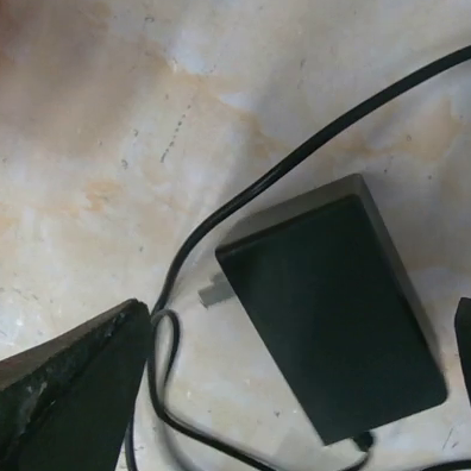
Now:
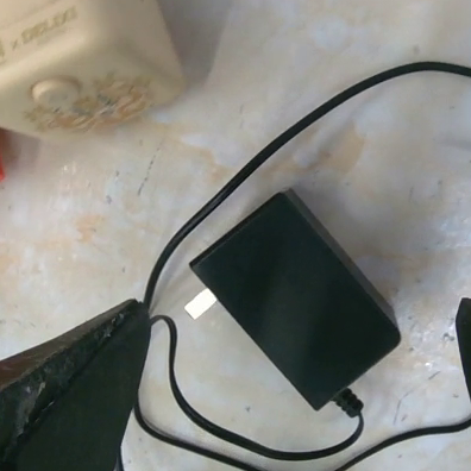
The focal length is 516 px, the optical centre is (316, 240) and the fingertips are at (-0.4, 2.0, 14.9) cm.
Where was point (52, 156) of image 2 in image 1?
[55, 103]
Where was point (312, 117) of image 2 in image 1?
[398, 87]
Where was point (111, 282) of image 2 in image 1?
[126, 261]
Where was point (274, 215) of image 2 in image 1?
[334, 218]
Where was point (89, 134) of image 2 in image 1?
[102, 80]
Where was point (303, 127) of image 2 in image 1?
[385, 101]
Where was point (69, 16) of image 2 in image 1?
out of view
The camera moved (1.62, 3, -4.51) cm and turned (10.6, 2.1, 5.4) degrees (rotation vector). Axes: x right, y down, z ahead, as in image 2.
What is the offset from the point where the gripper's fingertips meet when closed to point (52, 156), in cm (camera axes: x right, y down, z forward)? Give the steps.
Same point in image 1: (55, 103)
Lens distortion: small
Without the rotation = (55, 103) rotated by (-10.6, -2.1, -5.4) degrees = (31, 225)
Shift in y = 225 − 156 = 69 px
Pixels from centre = 225 − 240 = -15 px
Depth = (focal length × move down − pixels from centre × move ahead) ÷ shift = (516 × 3 − (-15) × (-4.51)) ÷ 69 = (1548 − 67.65) ÷ 69 = 1480.35 ÷ 69 = 21.5 cm
Right of the camera = (x − centre x) × depth ÷ focal length = (52 − 316) × 21.5 ÷ 516 = -11.0 cm
Down from the camera = (y − centre y) × depth ÷ focal length = (156 − 240) × 21.5 ÷ 516 = -3.5 cm
Offset = (right, down, depth) − fingertips = (-11.0, -3.5, 21.5) − (-0.4, 2.0, 14.9) = (-10.6, -5.5, 6.6) cm
Is that point where the fingertips would close? no
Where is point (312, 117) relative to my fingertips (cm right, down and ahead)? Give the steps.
Same point in image 1: (398, 87)
Lens distortion: small
Without the rotation = (398, 87) rotated by (-10.6, -2.1, -5.4) degrees = (366, 181)
Shift in y = 181 − 117 = 64 px
Pixels from centre = 181 − 240 = -59 px
Depth = (focal length × move down − pixels from centre × move ahead) ÷ shift = (516 × 3 − (-59) × (-4.51)) ÷ 64 = (1548 − 266.09) ÷ 64 = 1281.91 ÷ 64 = 20.0 cm
Right of the camera = (x − centre x) × depth ÷ focal length = (312 − 316) × 20.0 ÷ 516 = -0.2 cm
Down from the camera = (y − centre y) × depth ÷ focal length = (117 − 240) × 20.0 ÷ 516 = -4.8 cm
Offset = (right, down, depth) − fingertips = (-0.2, -4.8, 20.0) − (-0.4, 2.0, 14.9) = (0.2, -6.8, 5.1) cm
Is that point where the fingertips would close? no
